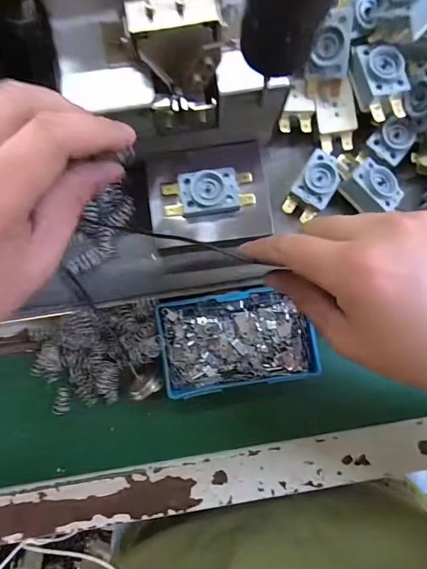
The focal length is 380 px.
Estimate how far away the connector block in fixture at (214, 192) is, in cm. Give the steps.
Opposite edges: (161, 194), (252, 181)
Real size ≈ 6.2 cm
Apparent size = sqrt((252 - 161)^2 + (194 - 181)^2) = 92 px
Distance = focal length * real size / apparent size = 380 * 6.2 / 92 = 25.6 cm
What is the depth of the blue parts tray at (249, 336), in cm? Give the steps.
Opposite edges: (161, 356), (313, 329)
Real size ≈ 11.9 cm
Apparent size = sqrt((313 - 161)^2 + (356 - 329)^2) = 154 px
Distance = focal length * real size / apparent size = 380 * 11.9 / 154 = 29.4 cm
